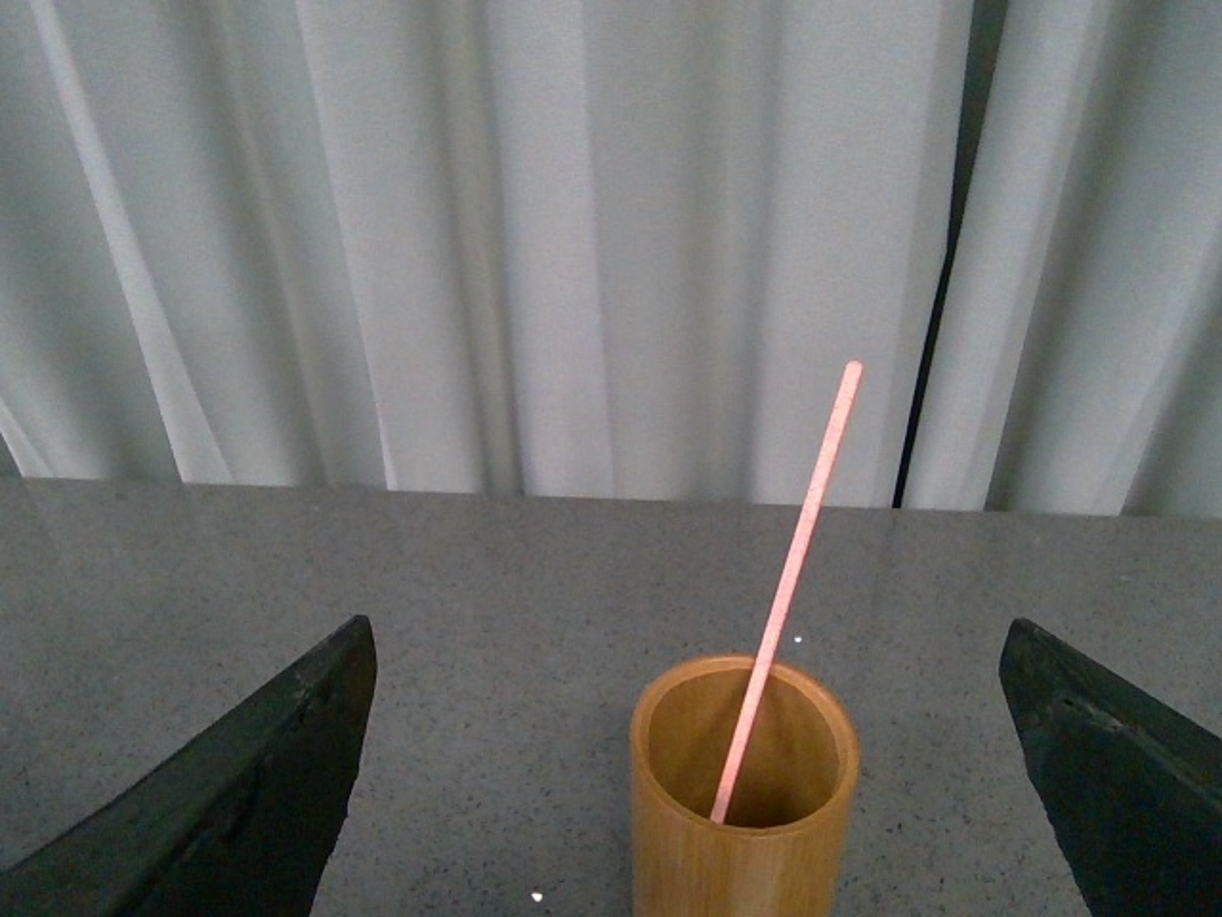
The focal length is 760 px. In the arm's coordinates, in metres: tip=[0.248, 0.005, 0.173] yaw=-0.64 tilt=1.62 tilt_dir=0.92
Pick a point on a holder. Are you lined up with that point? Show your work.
Holder: at (743, 812)
Where the gripper would land if lowered vertically: below the image
Error right in the image ≈ 0.043 m
Error up in the image ≈ 0.147 m
Image right, in the arm's axes = (cos(yaw), sin(yaw)) = (cos(-0.64), sin(-0.64)) = (0.802, -0.597)
Image up, in the arm's axes = (-sin(yaw), cos(yaw)) = (0.597, 0.802)
Move = error right * image right + error up * image up = 0.043 * (0.802, -0.597) + 0.147 * (0.597, 0.802) = (0.122, 0.092) m
Goal = tip + move = (0.248, 0.005) + (0.122, 0.092) = (0.370, 0.097) m
Distance to move = sqrt(0.122^2 + 0.092^2) = 0.153 m
Lined up (within 0.02 m)? 0.153 >= 0.02, so no
